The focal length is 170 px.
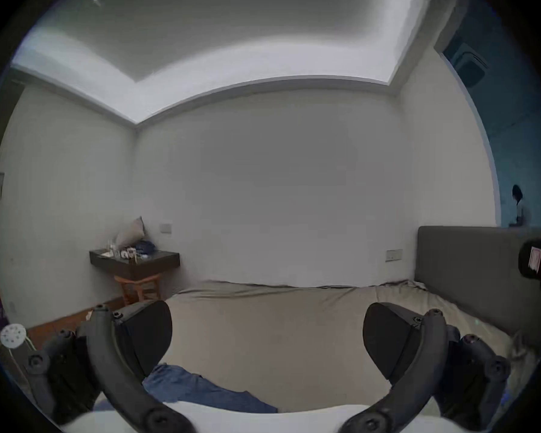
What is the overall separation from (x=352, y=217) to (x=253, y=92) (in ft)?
5.007

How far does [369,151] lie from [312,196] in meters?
0.675

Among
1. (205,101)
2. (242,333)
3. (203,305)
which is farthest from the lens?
(205,101)

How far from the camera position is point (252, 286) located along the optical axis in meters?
1.373

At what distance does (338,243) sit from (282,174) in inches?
28.67

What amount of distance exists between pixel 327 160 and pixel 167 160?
5.454 ft

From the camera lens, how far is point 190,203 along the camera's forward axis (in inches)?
61.17

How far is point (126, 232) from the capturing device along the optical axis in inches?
55.06

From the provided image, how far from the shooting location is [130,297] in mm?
1045

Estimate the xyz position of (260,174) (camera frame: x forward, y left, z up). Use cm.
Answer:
(143.9, 8.6, 36.4)

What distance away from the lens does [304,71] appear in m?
1.245

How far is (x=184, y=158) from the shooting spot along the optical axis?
158.7cm

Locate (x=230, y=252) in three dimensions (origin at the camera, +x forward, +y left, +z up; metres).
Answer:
(1.465, 0.356, -0.318)

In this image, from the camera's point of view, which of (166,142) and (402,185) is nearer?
(402,185)

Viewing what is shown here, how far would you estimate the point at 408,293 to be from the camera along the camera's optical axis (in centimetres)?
93.9

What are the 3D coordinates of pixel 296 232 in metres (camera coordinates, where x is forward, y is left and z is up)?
(1.371, -0.209, -0.130)

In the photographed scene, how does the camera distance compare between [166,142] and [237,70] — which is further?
[166,142]

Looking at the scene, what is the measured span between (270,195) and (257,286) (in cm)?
77.3

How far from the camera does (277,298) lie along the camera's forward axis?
1136 mm

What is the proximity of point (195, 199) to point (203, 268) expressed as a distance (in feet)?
2.201

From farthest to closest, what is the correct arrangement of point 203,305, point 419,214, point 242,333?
point 419,214 > point 203,305 > point 242,333

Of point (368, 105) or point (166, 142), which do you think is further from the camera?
point (166, 142)

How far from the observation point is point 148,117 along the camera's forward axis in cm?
154.9
